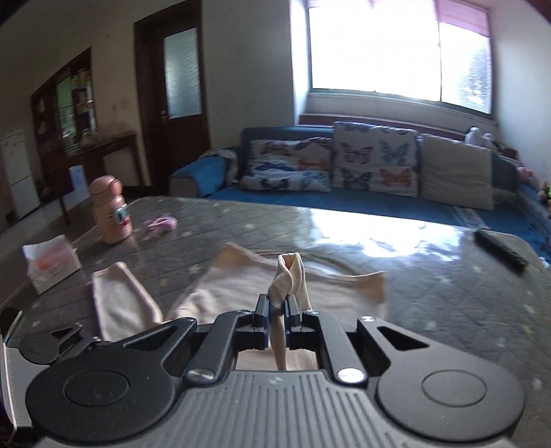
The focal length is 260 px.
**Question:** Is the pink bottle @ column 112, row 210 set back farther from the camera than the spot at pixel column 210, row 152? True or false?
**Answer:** false

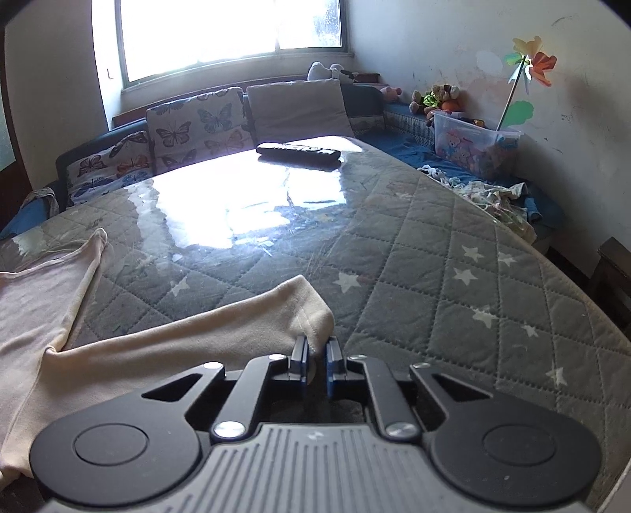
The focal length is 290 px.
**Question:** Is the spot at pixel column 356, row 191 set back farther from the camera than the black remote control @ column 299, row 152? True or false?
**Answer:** false

